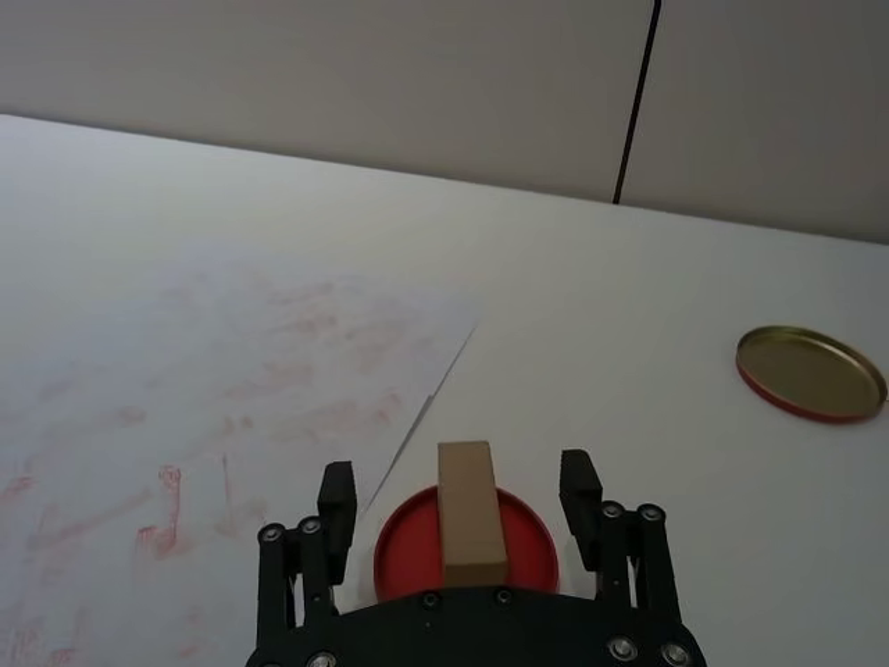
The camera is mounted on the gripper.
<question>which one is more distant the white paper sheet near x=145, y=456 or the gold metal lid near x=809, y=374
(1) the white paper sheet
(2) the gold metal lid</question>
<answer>(2)</answer>
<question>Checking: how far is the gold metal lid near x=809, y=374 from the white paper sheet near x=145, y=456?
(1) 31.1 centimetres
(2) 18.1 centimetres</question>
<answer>(1)</answer>
